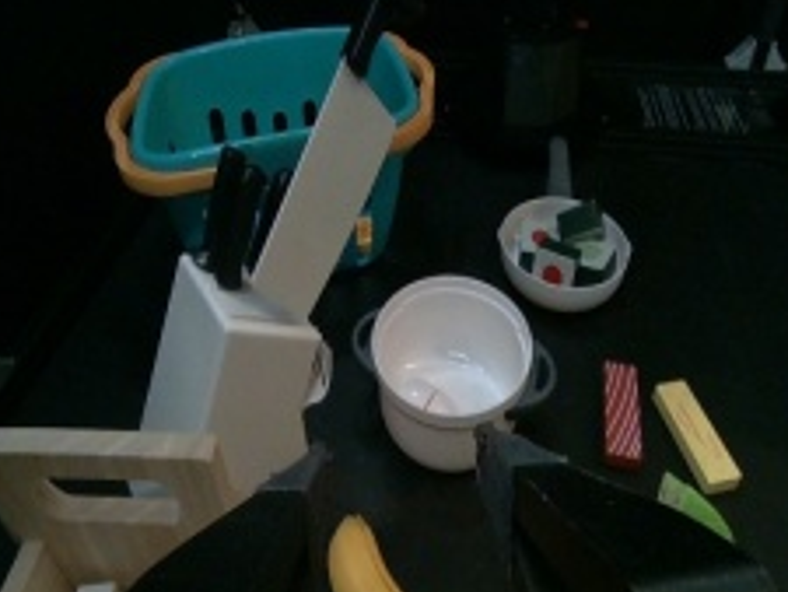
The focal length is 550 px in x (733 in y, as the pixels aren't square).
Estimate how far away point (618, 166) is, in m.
0.61
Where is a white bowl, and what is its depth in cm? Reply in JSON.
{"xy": [562, 299], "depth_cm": 46.2}
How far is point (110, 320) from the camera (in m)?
0.49
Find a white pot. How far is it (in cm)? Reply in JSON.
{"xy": [450, 355], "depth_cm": 43.2}
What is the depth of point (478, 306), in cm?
42.0
